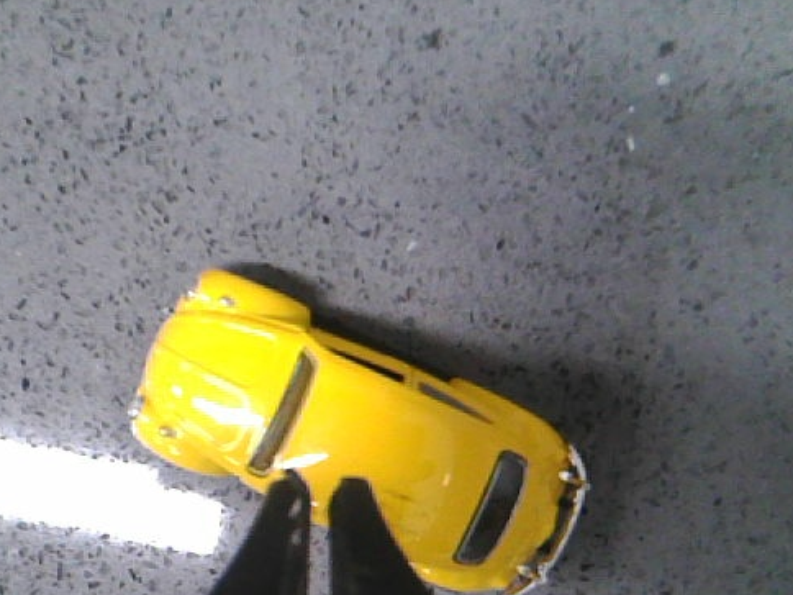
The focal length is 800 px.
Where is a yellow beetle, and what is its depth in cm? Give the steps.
Position in the image: (249, 394)
Opposite edges: (154, 344), (567, 536)
Size in pixels = sqrt((567 - 154)^2 + (536 - 344)^2) = 455 px
Physical size ≈ 10.9 cm
Depth = focal length * physical size / size in pixels = 800 * 10.9 / 455 = 19.2 cm
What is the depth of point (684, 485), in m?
0.204
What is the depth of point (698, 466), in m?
0.204
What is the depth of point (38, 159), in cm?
21.3
